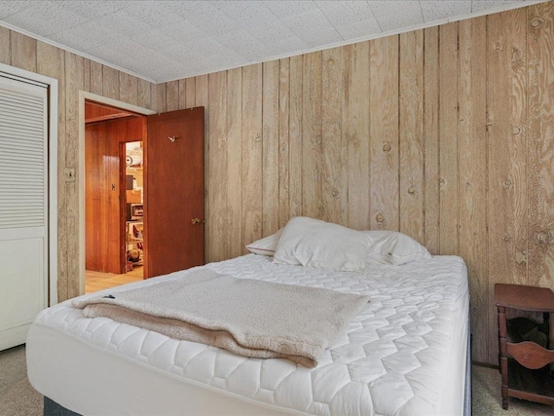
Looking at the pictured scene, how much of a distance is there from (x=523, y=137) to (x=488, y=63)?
0.56 m

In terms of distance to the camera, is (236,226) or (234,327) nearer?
(234,327)

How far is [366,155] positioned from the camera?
279cm

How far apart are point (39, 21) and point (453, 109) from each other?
303 centimetres

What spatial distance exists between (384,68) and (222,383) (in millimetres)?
2548

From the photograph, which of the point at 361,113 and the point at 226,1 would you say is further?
the point at 361,113

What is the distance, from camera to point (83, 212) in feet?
10.4

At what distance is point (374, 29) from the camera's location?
2655 millimetres

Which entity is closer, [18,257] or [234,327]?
[234,327]

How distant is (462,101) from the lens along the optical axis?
8.13ft

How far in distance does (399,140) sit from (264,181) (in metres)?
1.21

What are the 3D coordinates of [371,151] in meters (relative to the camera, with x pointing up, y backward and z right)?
(0.44, -2.77, 0.74)

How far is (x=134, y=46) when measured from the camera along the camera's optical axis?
117 inches

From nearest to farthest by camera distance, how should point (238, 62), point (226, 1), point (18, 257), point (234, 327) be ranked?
1. point (234, 327)
2. point (226, 1)
3. point (18, 257)
4. point (238, 62)

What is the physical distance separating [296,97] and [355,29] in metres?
0.71

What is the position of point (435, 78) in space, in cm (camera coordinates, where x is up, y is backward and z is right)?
(94, -256, 115)

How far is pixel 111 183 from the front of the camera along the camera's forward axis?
548 centimetres

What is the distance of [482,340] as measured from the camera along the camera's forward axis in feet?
7.97

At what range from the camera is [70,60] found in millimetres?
3048

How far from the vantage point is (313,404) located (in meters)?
0.83

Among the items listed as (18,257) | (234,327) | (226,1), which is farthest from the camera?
(18,257)

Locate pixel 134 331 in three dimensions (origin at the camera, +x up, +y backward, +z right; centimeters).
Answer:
(-42, -121, -49)

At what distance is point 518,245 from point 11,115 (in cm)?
370
